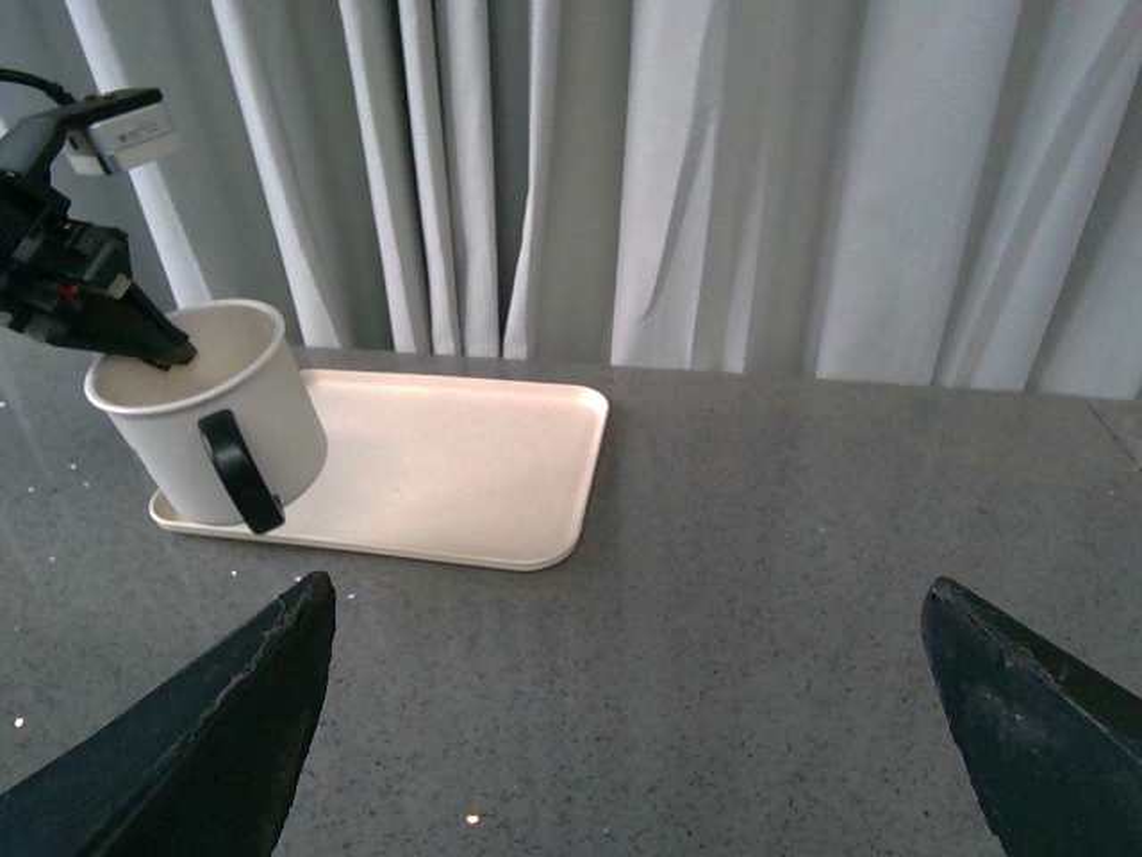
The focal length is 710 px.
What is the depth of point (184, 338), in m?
0.395
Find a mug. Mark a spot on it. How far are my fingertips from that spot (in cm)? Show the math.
Where the fingertips would meet: at (627, 596), depth ≈ 10.0 cm
Mug: at (223, 429), depth ≈ 33.9 cm
Ahead = object depth − fingertip depth = 33.9 − 10.0 = 23.9 cm
Right of the fingertips ≈ -17.5 cm
Down from the fingertips ≈ -2.6 cm
Straight-line distance = √(ahead² + right² + down²) = √(23.9² + (-17.5)² + (-2.6)²) = 29.7 cm
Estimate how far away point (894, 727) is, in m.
0.352
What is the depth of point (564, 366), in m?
0.690
